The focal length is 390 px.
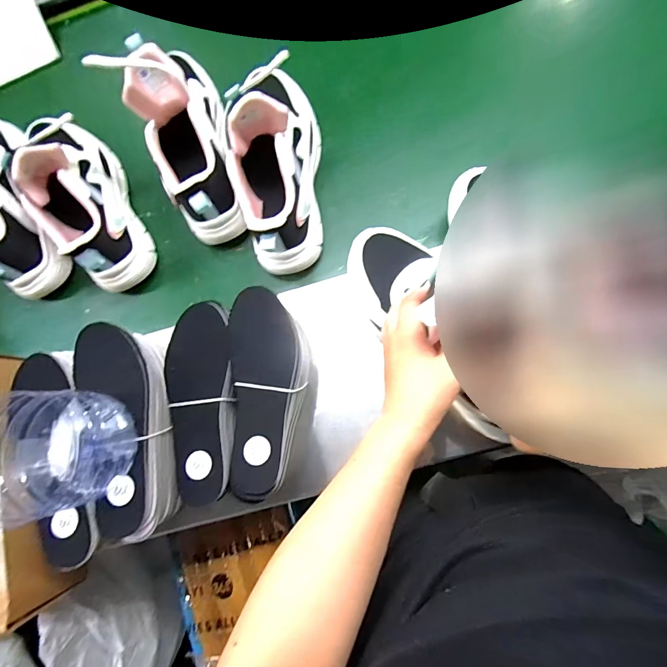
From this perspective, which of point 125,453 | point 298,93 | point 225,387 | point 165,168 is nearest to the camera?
point 125,453

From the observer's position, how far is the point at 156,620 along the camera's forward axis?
0.743 m

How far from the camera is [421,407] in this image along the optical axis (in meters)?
0.288

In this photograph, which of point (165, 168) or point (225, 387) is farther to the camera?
point (165, 168)

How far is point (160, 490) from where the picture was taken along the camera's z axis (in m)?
0.391

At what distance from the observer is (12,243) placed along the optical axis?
0.482 metres

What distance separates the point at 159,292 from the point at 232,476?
27.4 cm

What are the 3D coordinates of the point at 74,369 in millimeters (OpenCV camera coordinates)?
(-269, 37, 400)

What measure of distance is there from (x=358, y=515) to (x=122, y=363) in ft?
0.919

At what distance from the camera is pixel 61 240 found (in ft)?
1.487

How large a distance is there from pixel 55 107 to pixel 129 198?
203 mm

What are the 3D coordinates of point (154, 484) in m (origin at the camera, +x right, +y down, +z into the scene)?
(-0.177, 0.149, 0.381)

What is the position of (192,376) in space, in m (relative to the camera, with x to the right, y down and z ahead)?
(-0.154, 0.047, 0.420)

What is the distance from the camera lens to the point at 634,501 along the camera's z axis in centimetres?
92.0

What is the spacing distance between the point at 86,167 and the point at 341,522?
0.528 meters

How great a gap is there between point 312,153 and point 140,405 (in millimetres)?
362

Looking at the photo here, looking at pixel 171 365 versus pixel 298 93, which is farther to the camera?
pixel 298 93

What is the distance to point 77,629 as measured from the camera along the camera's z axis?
669mm

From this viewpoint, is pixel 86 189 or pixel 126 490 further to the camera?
pixel 86 189

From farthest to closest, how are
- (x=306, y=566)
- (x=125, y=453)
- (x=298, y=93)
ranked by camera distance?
(x=298, y=93) > (x=125, y=453) > (x=306, y=566)

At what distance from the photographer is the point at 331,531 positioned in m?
0.251

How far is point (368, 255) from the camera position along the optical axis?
41.3cm

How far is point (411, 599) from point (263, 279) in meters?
0.379
